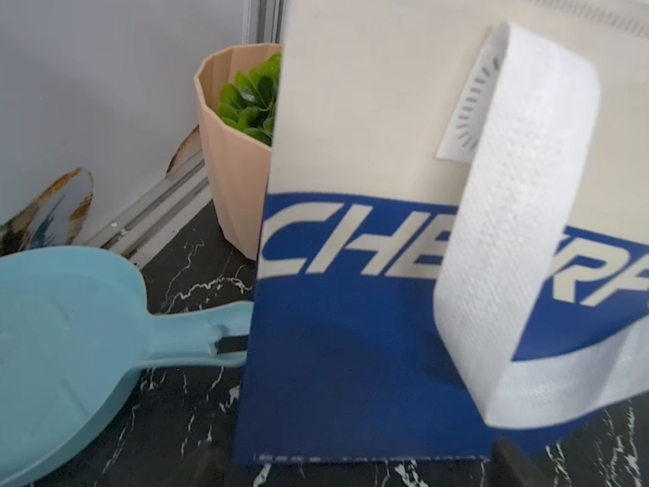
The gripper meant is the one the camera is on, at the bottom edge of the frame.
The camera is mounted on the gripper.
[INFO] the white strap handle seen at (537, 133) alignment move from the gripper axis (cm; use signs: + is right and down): +4, -7
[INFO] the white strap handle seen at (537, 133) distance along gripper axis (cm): 2
